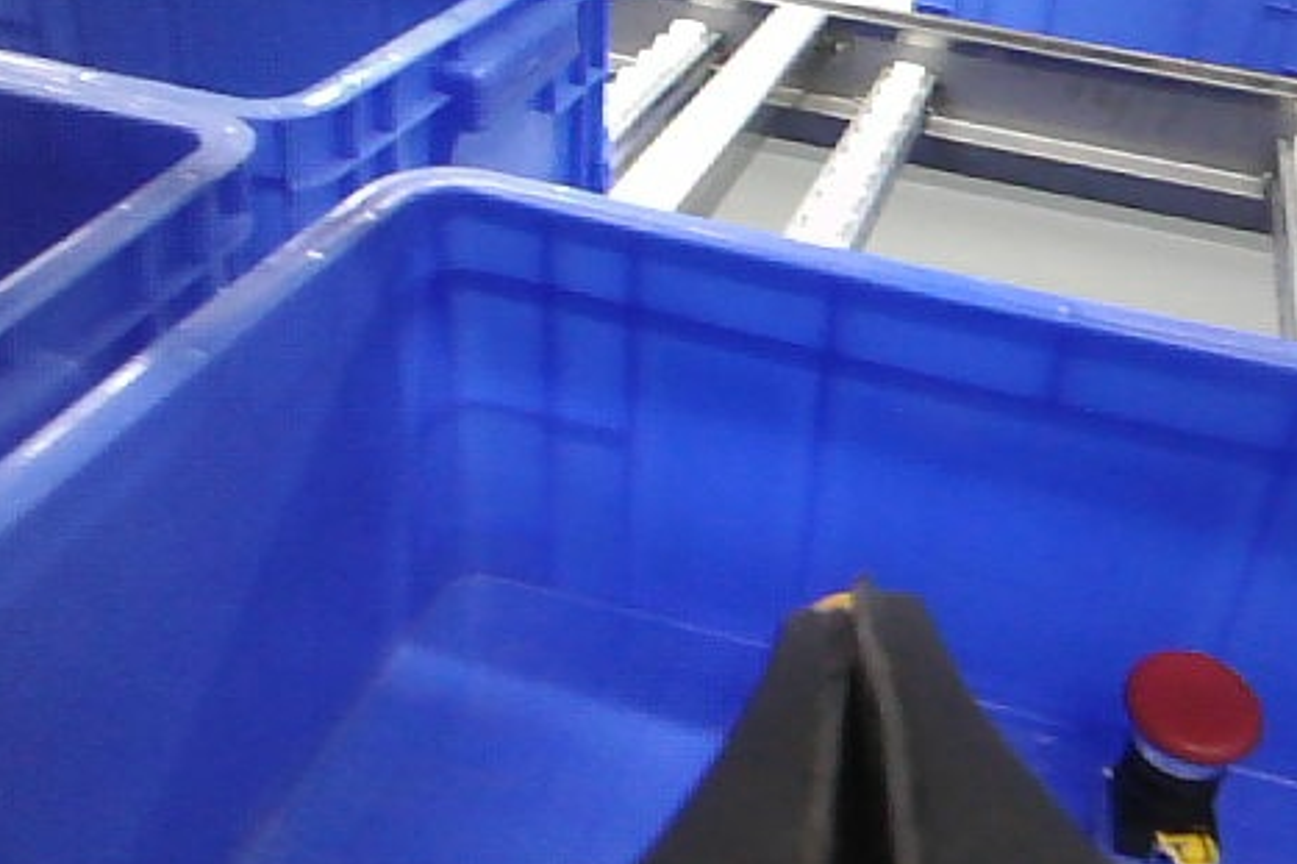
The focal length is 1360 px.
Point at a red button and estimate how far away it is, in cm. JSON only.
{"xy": [1190, 712], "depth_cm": 37.1}
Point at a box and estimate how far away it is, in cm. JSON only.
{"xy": [645, 240], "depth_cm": 40.2}
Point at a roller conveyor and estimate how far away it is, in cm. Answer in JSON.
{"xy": [865, 145], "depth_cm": 84.6}
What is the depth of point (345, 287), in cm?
38.3
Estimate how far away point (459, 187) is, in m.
0.411
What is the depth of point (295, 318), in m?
0.361
